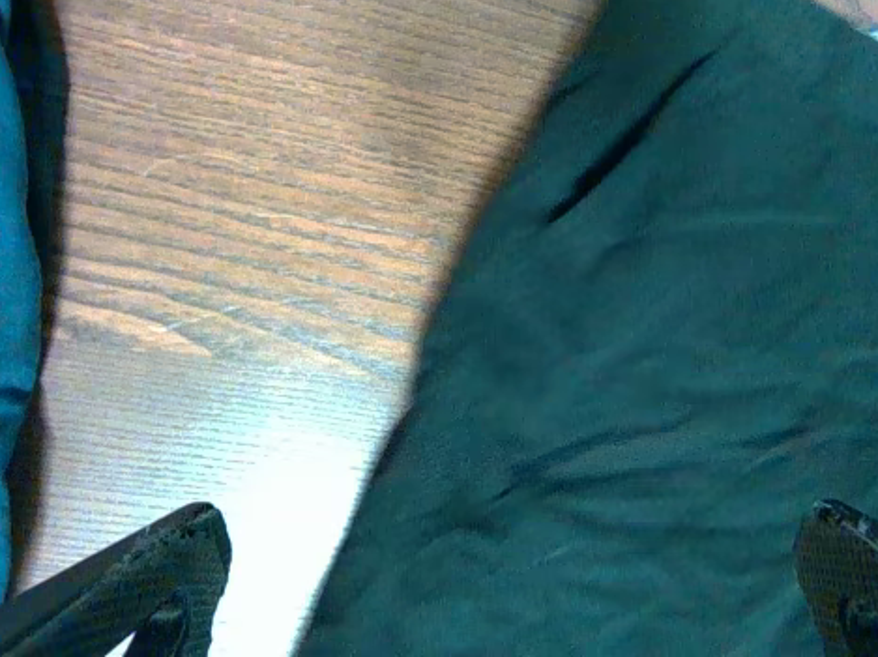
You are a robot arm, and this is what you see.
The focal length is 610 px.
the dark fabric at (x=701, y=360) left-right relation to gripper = right
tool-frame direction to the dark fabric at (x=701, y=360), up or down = down
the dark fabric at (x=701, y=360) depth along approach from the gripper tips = 21.5 cm
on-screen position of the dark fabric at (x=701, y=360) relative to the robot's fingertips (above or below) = above
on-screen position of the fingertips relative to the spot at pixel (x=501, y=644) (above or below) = above
